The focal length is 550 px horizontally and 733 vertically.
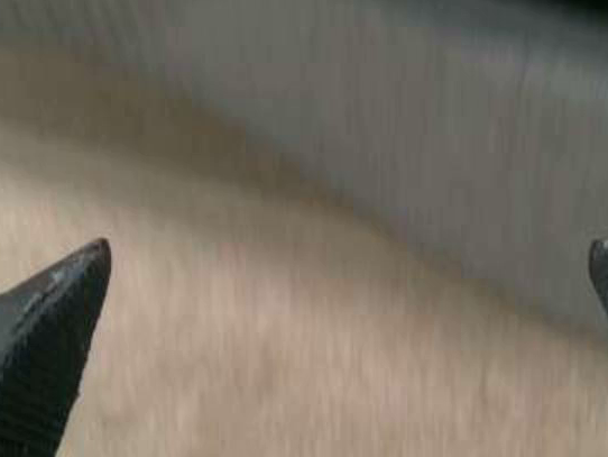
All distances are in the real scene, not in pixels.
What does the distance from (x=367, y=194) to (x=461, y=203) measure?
9.1 centimetres

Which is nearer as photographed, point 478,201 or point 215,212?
point 478,201

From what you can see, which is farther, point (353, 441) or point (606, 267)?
point (353, 441)

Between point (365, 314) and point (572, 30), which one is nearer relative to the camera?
point (572, 30)

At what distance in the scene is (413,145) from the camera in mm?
426

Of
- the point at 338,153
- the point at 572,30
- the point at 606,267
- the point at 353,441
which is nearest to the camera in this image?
the point at 606,267

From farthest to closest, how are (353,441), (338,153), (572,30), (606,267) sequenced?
(338,153), (353,441), (572,30), (606,267)

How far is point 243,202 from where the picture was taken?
0.539 meters

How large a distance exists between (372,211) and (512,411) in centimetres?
17.5

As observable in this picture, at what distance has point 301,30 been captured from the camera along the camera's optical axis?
1.412 ft

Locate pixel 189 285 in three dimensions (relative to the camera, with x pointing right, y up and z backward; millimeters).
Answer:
(-103, -39, -493)

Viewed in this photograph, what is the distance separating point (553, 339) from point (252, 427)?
0.238 meters

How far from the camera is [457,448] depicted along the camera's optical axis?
15.31 inches

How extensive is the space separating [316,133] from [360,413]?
18.7 cm

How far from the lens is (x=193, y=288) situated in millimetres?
491

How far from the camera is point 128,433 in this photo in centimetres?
42.3

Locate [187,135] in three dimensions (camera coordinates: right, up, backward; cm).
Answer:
(-12.7, 7.6, -60.3)

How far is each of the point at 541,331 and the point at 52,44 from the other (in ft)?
2.046

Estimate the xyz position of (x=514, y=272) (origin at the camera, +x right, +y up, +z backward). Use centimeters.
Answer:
(16.7, -2.6, -43.5)

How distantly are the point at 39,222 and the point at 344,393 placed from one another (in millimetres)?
351

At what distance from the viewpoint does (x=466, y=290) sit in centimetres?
45.6

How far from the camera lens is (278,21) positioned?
441 mm

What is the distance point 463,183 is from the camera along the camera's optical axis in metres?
0.417
